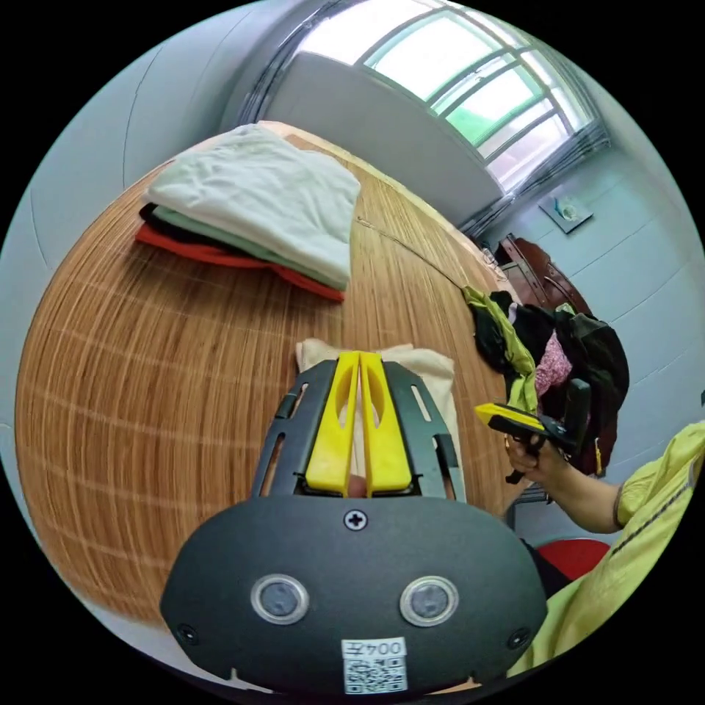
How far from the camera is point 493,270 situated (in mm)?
1479

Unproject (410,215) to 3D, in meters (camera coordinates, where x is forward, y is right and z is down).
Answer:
(0.753, 0.242, -0.619)

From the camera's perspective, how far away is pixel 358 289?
356 mm

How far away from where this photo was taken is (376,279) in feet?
1.30

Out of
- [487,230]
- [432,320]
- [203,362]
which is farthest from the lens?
[487,230]

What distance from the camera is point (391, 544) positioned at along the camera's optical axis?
0.130 feet

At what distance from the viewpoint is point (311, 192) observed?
283 mm

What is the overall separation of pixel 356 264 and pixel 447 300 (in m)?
0.33

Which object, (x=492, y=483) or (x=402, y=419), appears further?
(x=492, y=483)

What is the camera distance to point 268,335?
0.24 meters

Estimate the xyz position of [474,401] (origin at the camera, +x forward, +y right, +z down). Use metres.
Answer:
(0.445, 0.288, 0.101)

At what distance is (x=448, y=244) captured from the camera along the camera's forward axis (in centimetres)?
89.4

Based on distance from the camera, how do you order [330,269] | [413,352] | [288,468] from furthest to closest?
[413,352]
[330,269]
[288,468]

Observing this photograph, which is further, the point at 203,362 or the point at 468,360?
the point at 468,360

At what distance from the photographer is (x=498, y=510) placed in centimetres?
35.4

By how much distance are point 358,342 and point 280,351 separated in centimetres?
11.8

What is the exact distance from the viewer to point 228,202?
0.573 feet

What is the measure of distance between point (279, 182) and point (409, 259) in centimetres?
39.5

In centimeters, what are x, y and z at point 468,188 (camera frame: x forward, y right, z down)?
(149.1, 116.4, -174.0)

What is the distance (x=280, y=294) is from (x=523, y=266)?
2.22 metres

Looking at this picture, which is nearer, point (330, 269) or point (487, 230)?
point (330, 269)

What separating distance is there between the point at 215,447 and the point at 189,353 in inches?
3.90

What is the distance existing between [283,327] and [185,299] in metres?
0.13
